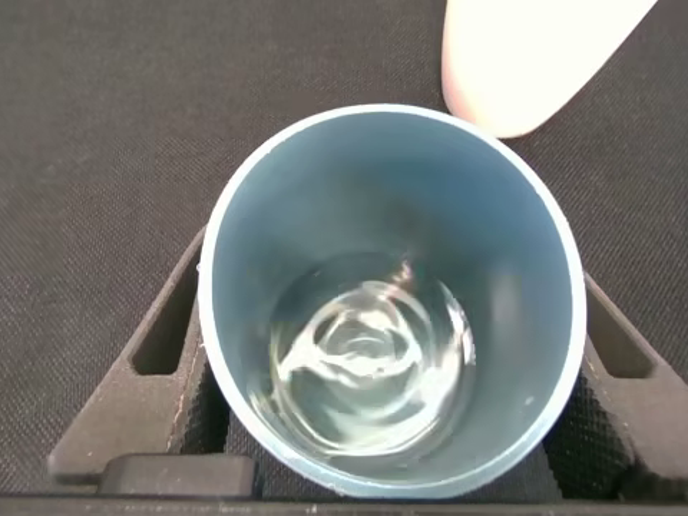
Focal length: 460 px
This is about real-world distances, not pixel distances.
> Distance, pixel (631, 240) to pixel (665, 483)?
Pixel (631, 240) and pixel (665, 483) sit about 16.5 centimetres from each other.
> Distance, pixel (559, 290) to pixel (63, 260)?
Pixel (559, 290) and pixel (63, 260) sit about 19.4 centimetres from each other.
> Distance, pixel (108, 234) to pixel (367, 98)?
Pixel (108, 234) and pixel (367, 98) sit about 14.3 centimetres from each other.
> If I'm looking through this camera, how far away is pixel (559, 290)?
Relative to the camera, pixel (559, 290) sits at a depth of 8.4 centimetres.
